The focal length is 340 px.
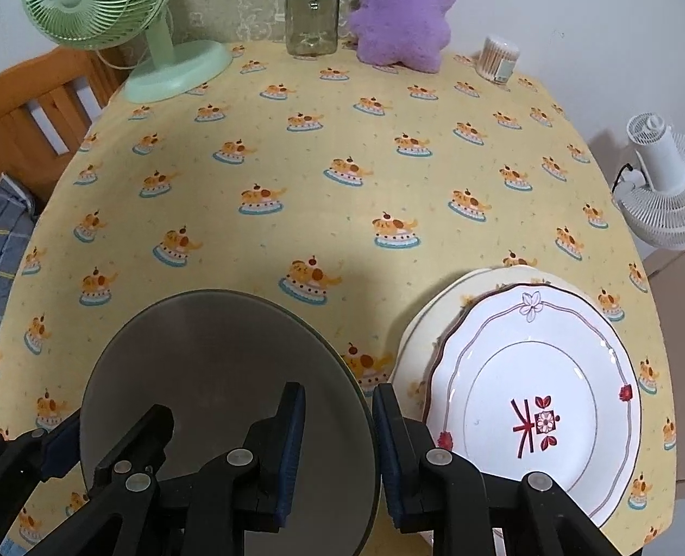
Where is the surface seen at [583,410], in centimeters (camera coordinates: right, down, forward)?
(17.1, 8.8, 17.7)

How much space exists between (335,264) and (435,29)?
0.357 metres

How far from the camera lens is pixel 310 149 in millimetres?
305

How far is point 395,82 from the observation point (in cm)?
37.7

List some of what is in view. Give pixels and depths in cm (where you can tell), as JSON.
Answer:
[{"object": "purple plush toy", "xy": [398, 8]}, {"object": "white fan", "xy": [671, 187]}, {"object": "cotton-swab tub", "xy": [499, 57], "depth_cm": 37.6}, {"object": "glass jar", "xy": [312, 13]}, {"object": "cream plate", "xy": [447, 307], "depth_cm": 19.3}, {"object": "green fan", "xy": [121, 8]}]

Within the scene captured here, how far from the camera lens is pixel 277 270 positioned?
24.3 centimetres

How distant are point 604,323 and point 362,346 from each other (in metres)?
0.179

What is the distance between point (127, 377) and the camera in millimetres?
118

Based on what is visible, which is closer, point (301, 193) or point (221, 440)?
point (221, 440)

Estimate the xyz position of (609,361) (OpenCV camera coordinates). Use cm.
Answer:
(19.1, 5.4, 17.8)

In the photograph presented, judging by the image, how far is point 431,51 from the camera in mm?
367

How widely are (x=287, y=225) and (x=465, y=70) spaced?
0.399 m

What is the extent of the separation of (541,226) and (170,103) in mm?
449

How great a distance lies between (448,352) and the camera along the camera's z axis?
171 mm

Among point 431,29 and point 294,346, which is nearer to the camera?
point 294,346

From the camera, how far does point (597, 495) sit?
13.4cm

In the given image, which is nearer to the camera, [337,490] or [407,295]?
[337,490]

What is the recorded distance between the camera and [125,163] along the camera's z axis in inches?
11.57
